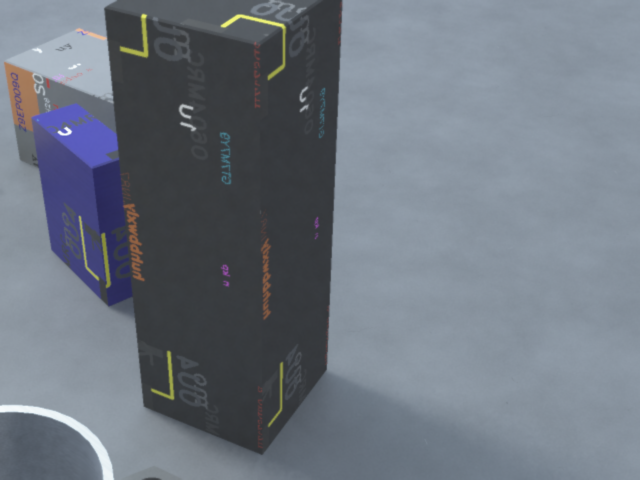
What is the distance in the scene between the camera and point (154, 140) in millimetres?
389

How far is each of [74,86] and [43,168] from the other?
74mm

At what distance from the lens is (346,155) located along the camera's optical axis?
0.684m

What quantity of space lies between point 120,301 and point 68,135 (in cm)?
9.4

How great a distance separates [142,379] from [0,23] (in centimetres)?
49.0

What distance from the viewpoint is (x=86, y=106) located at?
0.598m

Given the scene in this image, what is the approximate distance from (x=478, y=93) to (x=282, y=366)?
38.5 centimetres

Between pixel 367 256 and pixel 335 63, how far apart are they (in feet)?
0.656

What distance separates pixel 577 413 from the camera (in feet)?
1.595

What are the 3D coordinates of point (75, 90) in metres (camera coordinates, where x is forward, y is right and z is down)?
(0.597, -0.145, -0.089)

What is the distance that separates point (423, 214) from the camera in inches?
24.65

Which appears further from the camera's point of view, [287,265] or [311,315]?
[311,315]

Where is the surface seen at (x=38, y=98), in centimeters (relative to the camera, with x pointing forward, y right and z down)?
(62.2, -17.4, -8.7)

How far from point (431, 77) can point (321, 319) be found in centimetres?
36.1

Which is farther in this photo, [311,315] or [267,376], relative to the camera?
[311,315]

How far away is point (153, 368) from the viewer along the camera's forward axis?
0.462m

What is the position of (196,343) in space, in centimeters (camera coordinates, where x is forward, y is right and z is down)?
(43.9, -5.4, 4.5)

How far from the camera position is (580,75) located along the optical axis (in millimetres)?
797

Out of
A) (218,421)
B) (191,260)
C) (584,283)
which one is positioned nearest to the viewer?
(191,260)

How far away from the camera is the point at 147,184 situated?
403 millimetres

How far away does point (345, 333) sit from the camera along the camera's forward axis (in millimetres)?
530

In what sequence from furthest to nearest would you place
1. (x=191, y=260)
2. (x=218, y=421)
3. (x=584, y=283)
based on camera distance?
(x=584, y=283) → (x=218, y=421) → (x=191, y=260)
